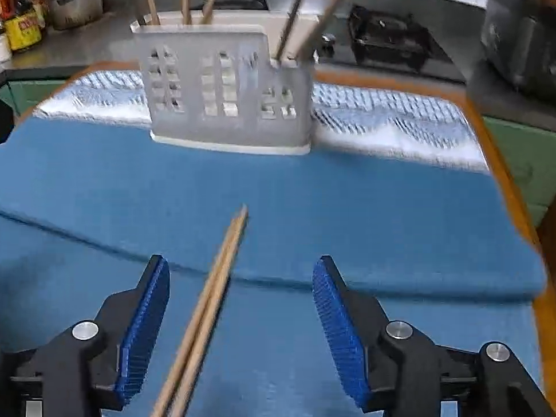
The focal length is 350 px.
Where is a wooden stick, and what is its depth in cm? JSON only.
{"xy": [199, 347], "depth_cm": 22.4}
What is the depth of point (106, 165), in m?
0.39
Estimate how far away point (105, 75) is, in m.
0.60
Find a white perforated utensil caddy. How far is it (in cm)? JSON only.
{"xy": [215, 89], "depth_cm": 35.9}
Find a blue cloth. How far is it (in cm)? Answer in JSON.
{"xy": [399, 226], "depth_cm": 29.6}
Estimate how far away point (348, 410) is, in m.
0.18
